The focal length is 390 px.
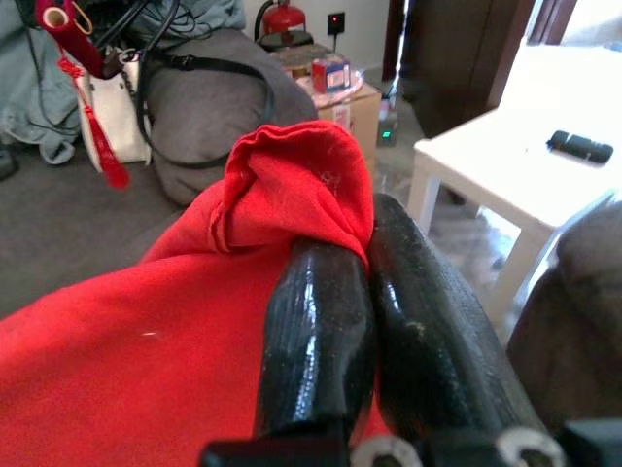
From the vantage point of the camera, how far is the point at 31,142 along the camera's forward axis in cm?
73.1

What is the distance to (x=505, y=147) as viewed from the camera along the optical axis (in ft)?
2.99

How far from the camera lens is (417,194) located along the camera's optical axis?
1.01m

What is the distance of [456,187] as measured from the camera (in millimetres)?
881

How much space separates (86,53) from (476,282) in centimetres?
99.4

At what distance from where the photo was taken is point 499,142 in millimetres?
930

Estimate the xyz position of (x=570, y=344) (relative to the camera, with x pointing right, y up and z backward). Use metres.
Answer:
(0.330, -0.146, -0.494)

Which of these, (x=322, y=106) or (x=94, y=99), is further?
(x=322, y=106)

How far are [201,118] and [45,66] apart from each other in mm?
402

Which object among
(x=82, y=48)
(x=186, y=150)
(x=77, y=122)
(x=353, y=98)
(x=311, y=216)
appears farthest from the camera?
(x=353, y=98)

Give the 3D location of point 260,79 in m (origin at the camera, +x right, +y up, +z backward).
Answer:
(-0.080, 0.246, -0.647)

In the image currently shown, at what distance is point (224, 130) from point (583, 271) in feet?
1.67

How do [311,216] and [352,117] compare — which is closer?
[311,216]

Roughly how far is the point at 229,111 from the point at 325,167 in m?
0.59

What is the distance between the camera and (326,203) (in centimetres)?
6.8

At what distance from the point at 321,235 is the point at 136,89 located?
2.354 ft

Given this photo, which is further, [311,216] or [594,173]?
[594,173]

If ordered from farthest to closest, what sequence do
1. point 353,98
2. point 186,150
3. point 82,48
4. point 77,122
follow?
1. point 353,98
2. point 77,122
3. point 186,150
4. point 82,48

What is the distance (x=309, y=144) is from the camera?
70mm

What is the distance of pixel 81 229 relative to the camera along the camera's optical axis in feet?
2.12

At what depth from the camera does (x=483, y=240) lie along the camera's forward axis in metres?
1.17

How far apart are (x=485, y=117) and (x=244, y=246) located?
1.08 metres

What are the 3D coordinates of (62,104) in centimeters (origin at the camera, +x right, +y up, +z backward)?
(-46.3, 23.4, -73.8)
